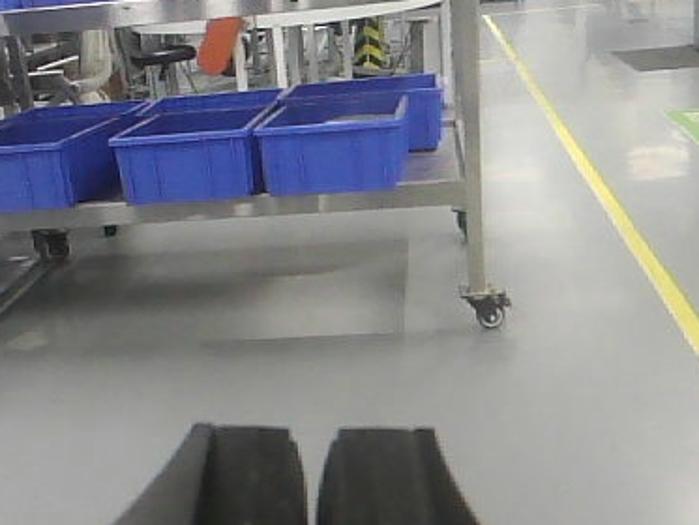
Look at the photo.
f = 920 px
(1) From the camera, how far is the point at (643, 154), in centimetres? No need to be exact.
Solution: approximately 371 cm
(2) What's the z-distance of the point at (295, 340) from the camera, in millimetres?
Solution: approximately 2348 mm
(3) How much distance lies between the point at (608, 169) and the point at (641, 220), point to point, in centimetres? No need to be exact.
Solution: approximately 60 cm
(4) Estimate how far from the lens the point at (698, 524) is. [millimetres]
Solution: approximately 1580 mm
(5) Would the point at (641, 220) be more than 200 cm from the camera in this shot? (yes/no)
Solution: yes
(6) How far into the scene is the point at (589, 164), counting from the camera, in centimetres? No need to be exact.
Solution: approximately 366 cm
